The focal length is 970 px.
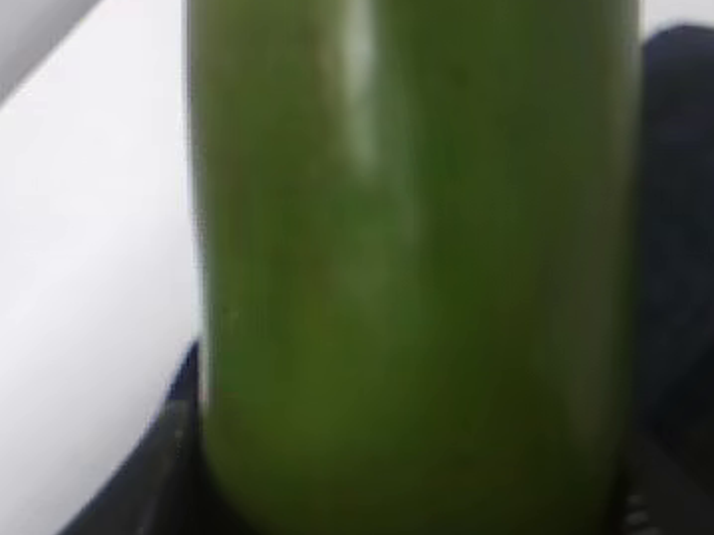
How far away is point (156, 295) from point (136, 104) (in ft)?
0.375

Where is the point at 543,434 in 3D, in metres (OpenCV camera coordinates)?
(0.017, 0.015, 0.086)

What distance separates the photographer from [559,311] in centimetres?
8.4

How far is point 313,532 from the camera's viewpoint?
8.9 cm

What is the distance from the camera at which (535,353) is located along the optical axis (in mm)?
84

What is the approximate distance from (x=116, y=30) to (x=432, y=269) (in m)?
0.493

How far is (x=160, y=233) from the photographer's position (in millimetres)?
458

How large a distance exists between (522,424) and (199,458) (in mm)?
35

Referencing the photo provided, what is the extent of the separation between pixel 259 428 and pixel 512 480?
23 mm

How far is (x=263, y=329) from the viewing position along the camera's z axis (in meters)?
0.087

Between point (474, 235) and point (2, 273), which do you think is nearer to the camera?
point (474, 235)

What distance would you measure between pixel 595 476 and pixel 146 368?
1.178 feet

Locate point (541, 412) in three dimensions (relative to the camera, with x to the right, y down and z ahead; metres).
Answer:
(0.016, 0.013, 0.086)

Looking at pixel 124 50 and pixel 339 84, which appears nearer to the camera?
pixel 339 84

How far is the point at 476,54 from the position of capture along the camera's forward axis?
75 mm

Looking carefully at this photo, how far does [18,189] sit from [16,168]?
16 millimetres

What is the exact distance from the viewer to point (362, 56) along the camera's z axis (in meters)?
0.076

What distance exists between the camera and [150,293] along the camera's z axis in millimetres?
449

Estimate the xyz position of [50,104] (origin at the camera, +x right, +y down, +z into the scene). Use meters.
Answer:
(-0.168, -0.090, 0.544)

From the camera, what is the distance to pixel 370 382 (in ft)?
0.272

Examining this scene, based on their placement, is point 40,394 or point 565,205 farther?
point 40,394
